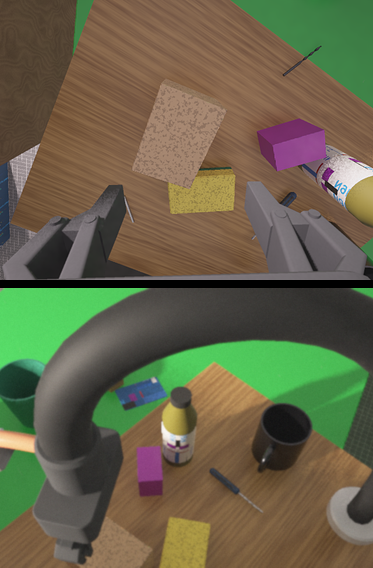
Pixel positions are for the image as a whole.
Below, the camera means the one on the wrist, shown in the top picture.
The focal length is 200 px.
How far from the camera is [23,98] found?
1.602 ft

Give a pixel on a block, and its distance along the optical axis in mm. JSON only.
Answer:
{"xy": [291, 144], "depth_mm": 233}

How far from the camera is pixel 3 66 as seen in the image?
410 mm

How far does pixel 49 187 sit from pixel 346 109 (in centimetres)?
44.5

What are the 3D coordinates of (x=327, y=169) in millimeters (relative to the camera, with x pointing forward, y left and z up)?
(239, -169, -35)

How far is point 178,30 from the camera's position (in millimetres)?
234

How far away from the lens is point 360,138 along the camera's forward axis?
0.952 feet

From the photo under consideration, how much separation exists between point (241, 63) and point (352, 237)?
1.219ft

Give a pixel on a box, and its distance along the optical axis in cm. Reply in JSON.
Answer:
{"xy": [178, 134], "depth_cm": 20.9}

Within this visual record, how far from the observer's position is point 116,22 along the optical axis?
230mm

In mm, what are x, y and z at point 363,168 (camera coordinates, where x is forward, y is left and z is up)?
(214, -189, -30)

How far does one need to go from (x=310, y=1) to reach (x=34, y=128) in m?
0.668

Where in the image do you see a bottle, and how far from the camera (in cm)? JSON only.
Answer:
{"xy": [344, 182], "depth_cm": 21.4}

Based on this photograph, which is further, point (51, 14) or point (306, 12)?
point (51, 14)

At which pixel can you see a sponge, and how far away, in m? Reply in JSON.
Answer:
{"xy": [204, 192], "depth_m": 0.285}

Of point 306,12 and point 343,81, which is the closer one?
point 306,12

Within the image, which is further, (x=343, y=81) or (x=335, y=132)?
(x=335, y=132)

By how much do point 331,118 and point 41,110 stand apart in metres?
0.682

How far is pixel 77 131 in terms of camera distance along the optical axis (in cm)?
27.4

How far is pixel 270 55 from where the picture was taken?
247 mm

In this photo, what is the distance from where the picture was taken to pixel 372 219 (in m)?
0.186
